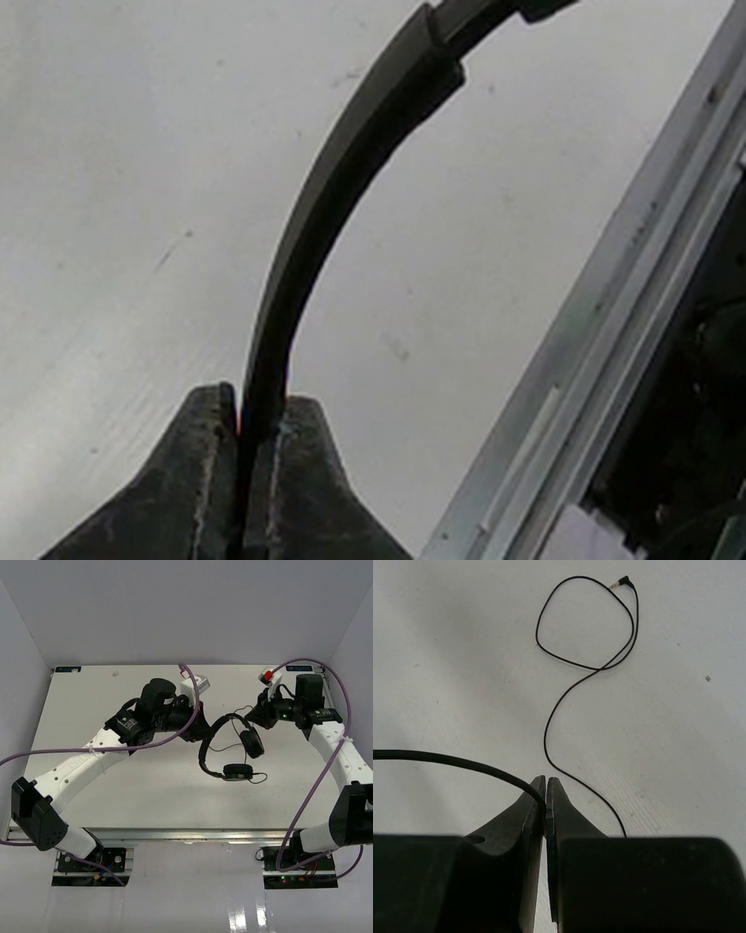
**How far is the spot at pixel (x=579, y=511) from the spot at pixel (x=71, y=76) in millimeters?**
approx 283mm

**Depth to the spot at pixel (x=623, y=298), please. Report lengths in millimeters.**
Its depth is about 540mm.

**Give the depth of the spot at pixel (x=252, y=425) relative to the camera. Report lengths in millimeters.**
Depth: 128mm.

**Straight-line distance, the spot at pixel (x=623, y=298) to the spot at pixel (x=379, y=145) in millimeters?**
approx 440mm

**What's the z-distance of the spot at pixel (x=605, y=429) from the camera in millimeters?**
Somewhere near 514mm.

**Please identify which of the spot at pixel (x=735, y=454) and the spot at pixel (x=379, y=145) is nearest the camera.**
That would be the spot at pixel (x=379, y=145).

